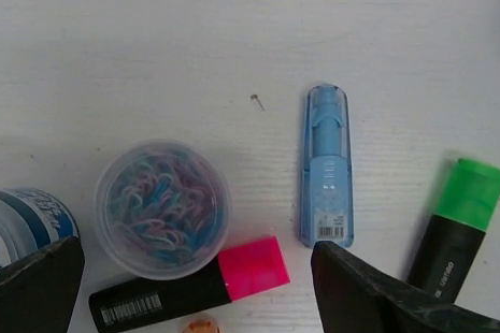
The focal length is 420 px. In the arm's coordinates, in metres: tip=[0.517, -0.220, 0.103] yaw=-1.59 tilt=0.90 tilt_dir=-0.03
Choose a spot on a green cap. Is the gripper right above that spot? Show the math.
Green cap: at (474, 184)
Going straight down, the gripper lands at: (197, 242)
Error right in the picture ≈ 0.137 m
Error up in the picture ≈ 0.027 m
Picture right, in the arm's axes = (cos(yaw), sin(yaw)) = (cos(-1.59), sin(-1.59)) = (-0.019, -1.000)
Picture up, in the arm's axes = (-sin(yaw), cos(yaw)) = (1.000, -0.019)
Move = error right × picture right + error up × picture up = 0.137 × (-0.019, -1.000) + 0.027 × (1.000, -0.019) = (0.024, -0.138) m
Target = tip + move = (0.517, -0.220) + (0.024, -0.138) = (0.541, -0.358) m
Length of the move = √(0.024² + (-0.138)²) = 0.140 m
Lined up (within 0.02 m)? 0.140 ≥ 0.02, so no
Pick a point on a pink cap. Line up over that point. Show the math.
Pink cap: at (253, 266)
Going straight down, the gripper lands at: (197, 242)
Error right in the picture ≈ 0.027 m
Error up in the picture ≈ -0.014 m
Picture right, in the arm's axes = (cos(yaw), sin(yaw)) = (cos(-1.59), sin(-1.59)) = (-0.019, -1.000)
Picture up, in the arm's axes = (-sin(yaw), cos(yaw)) = (1.000, -0.019)
Move = error right × picture right + error up × picture up = 0.027 × (-0.019, -1.000) + (-0.014) × (1.000, -0.019) = (-0.015, -0.027) m
Target = tip + move = (0.517, -0.220) + (-0.015, -0.027) = (0.502, -0.247) m
Length of the move = √((-0.015)² + (-0.027)²) = 0.031 m
Already lined up (within 0.02 m)? 0.031 ≥ 0.02, so no
